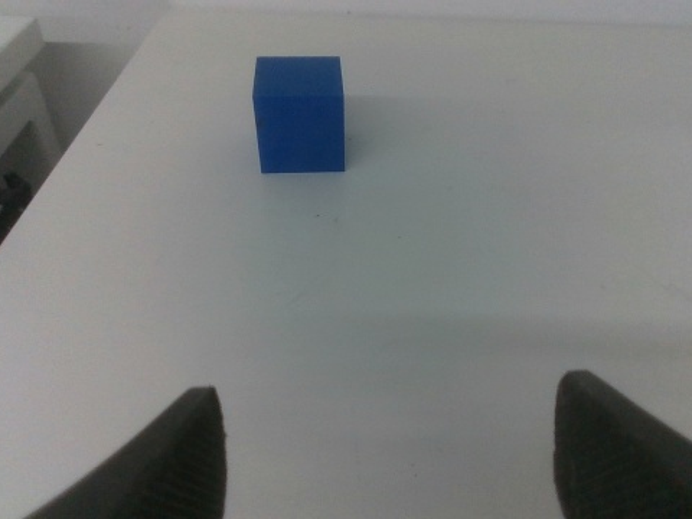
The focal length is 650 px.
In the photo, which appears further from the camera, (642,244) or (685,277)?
(642,244)

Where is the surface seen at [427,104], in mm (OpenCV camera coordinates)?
(58, -110, 463)

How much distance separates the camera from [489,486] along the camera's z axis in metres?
0.234

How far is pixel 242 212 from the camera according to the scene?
14.46 inches

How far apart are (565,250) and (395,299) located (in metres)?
0.097

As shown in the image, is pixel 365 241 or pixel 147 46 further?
pixel 147 46

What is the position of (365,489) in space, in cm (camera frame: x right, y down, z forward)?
(0.7, 8.3, 23.5)

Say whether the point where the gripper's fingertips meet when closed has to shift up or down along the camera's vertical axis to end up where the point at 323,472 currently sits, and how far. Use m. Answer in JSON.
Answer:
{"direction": "down", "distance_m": 0.049}

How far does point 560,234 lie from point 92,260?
0.242 metres

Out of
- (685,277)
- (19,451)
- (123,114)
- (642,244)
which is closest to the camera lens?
(19,451)

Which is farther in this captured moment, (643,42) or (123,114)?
(643,42)

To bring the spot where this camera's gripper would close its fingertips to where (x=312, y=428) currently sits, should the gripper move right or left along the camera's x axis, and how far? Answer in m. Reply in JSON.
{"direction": "left", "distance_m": 0.023}

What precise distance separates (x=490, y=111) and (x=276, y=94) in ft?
0.544

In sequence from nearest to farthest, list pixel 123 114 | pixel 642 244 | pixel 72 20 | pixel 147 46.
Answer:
pixel 642 244, pixel 123 114, pixel 147 46, pixel 72 20

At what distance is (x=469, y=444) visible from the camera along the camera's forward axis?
247mm

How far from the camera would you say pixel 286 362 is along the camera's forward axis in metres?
0.282

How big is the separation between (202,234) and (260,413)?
0.409ft

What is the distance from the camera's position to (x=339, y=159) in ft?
1.285

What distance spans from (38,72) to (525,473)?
60.9cm

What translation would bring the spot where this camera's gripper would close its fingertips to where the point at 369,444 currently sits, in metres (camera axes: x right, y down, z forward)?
(-0.001, 0.042, 0.130)

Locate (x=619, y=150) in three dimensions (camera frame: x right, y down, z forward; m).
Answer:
(0.175, -0.070, 0.410)

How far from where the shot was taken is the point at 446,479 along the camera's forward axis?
0.237 metres

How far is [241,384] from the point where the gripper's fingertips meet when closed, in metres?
0.166

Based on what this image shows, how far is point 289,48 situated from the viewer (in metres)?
0.541

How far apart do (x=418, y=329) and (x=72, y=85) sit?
51.5cm

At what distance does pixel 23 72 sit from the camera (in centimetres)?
59.0

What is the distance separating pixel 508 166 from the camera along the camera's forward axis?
39.8cm
